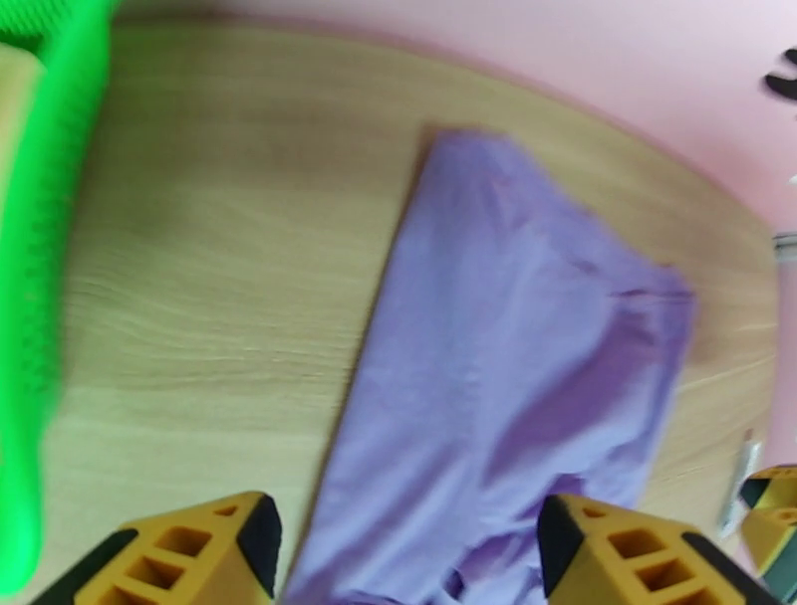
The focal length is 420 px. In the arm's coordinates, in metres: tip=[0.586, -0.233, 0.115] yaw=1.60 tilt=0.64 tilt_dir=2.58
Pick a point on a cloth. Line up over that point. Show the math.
Cloth: at (518, 347)
Going straight down, the gripper lands at: (324, 426)
Error right in the picture ≈ 0.095 m
Error up in the picture ≈ 0.034 m
Picture right, in the arm's axes = (cos(yaw), sin(yaw)) = (cos(1.60), sin(1.60)) = (-0.029, 1.000)
Picture up, in the arm's axes = (-sin(yaw), cos(yaw)) = (-1.000, -0.029)
Move = error right × picture right + error up × picture up = 0.095 × (-0.029, 1.000) + 0.034 × (-1.000, -0.029) = (-0.037, 0.094) m
Target = tip + move = (0.586, -0.233) + (-0.037, 0.094) = (0.549, -0.139) m
Distance to move = √((-0.037)² + 0.094²) = 0.101 m
Lined up already (within 0.02 m)? 0.101 ≥ 0.02, so no
